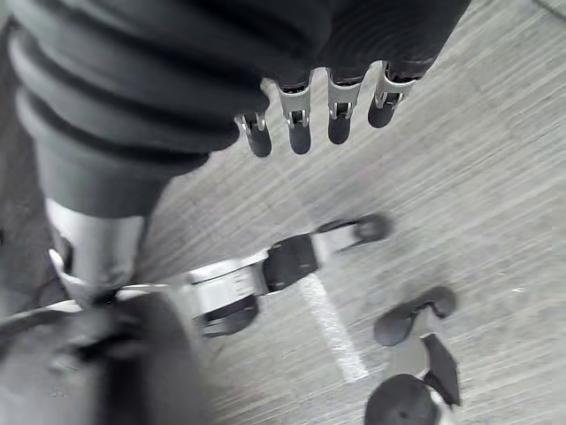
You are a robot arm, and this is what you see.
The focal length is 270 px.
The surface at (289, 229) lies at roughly 65.1cm from the camera.
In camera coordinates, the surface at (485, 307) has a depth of 51.3cm.
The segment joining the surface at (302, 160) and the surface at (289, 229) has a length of 17.2cm.
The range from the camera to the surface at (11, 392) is 13.2cm.
